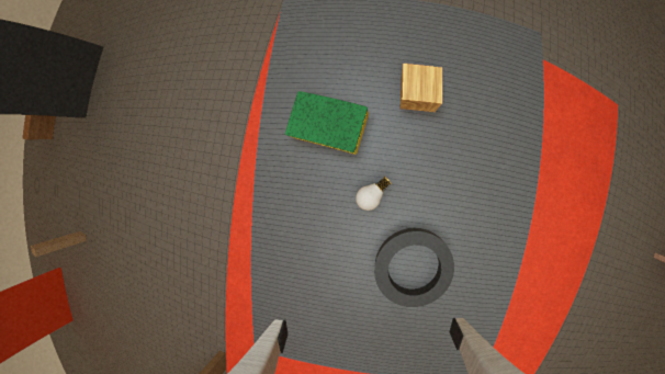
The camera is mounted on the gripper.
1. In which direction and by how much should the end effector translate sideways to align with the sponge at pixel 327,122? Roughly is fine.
40 millimetres left
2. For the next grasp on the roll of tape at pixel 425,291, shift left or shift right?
Right
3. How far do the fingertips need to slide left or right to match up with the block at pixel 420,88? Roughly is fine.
76 millimetres right
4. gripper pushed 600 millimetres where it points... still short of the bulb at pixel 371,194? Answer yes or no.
No
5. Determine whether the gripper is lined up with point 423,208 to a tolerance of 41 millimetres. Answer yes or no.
No
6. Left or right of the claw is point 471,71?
Right
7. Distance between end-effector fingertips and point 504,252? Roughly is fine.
331 millimetres
